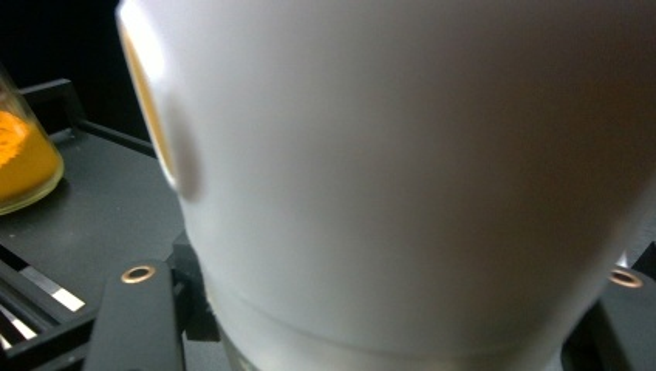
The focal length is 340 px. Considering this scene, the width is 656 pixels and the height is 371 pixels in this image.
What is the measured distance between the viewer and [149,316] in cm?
6.2

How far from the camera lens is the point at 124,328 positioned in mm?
60

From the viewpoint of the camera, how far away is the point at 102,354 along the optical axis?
55 millimetres

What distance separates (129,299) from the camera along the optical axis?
6.6cm

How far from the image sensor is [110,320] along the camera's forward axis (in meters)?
0.061
